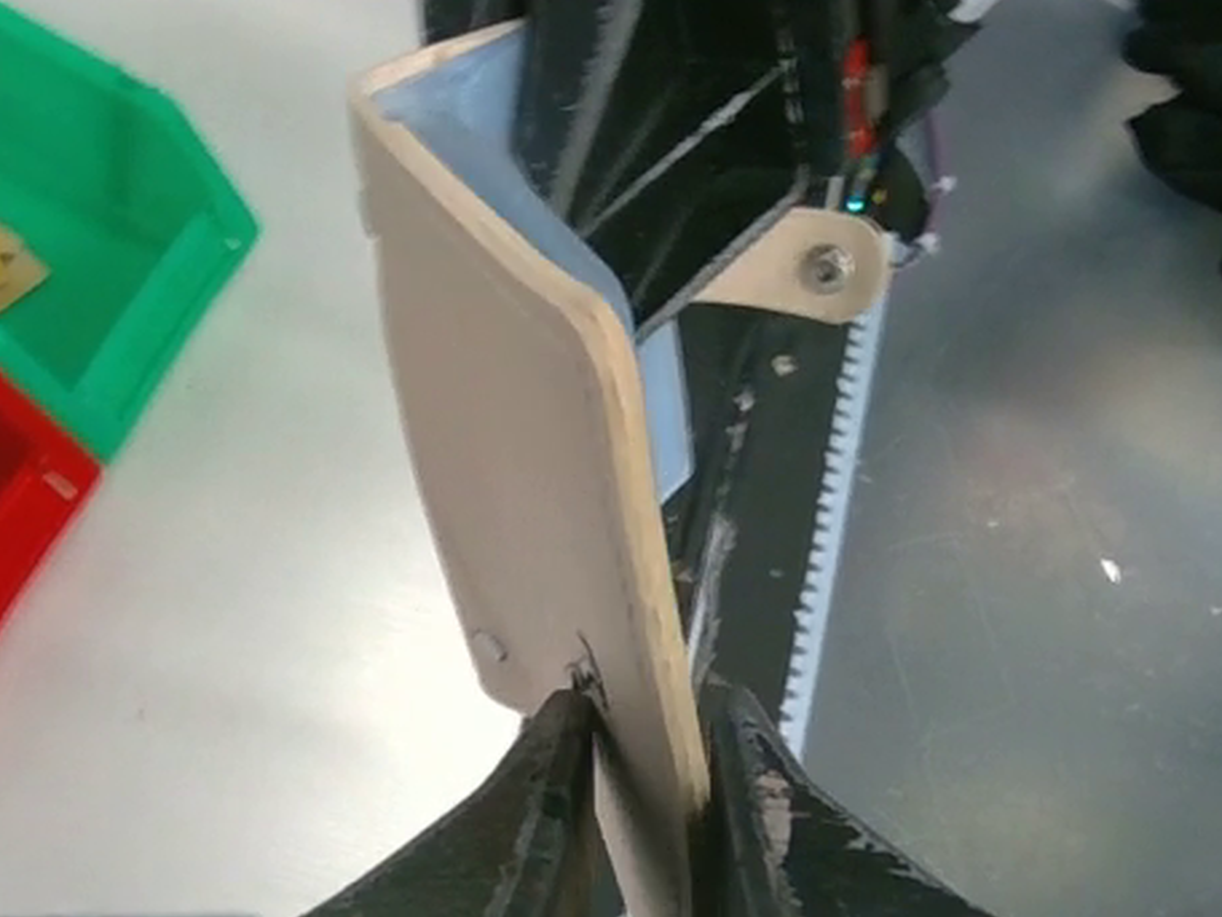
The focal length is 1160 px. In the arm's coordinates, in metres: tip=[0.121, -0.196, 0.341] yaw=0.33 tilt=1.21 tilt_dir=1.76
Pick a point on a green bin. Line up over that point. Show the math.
Green bin: pixel (148, 210)
Spot straight below the gripper: (349, 850)
Error right in the image ≈ -0.099 m
Error up in the image ≈ 0.247 m
Image right, in the arm's axes = (cos(yaw), sin(yaw)) = (cos(0.33), sin(0.33)) = (0.946, 0.324)
Image up, in the arm's axes = (-sin(yaw), cos(yaw)) = (-0.324, 0.946)
Move = error right × image right + error up × image up = -0.099 × (0.946, 0.324) + 0.247 × (-0.324, 0.946) = (-0.174, 0.202) m
New position = tip + move = (0.121, -0.196) + (-0.174, 0.202) = (-0.053, 0.006) m
Distance to move = √((-0.174)² + 0.202²) = 0.267 m
Lined up before the move (within 0.02 m)? 0.267 ≥ 0.02, so no
